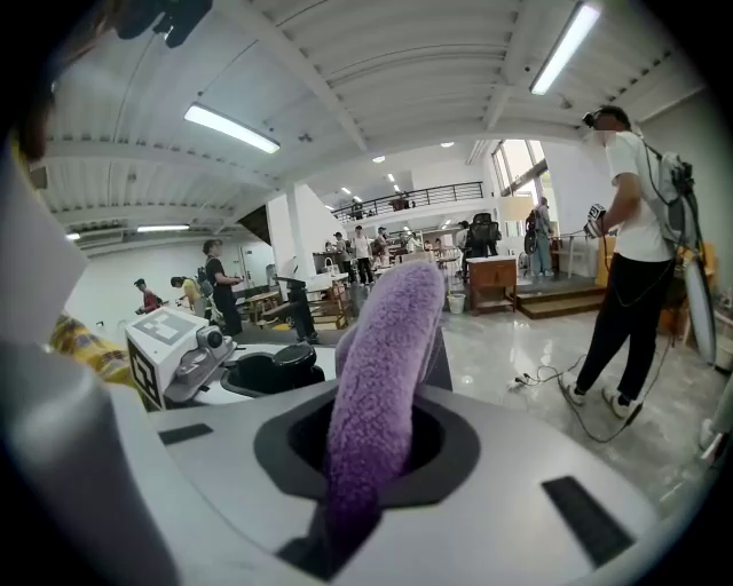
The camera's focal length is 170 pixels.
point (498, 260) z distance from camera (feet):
6.4
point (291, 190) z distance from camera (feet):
9.4
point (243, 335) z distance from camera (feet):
2.0
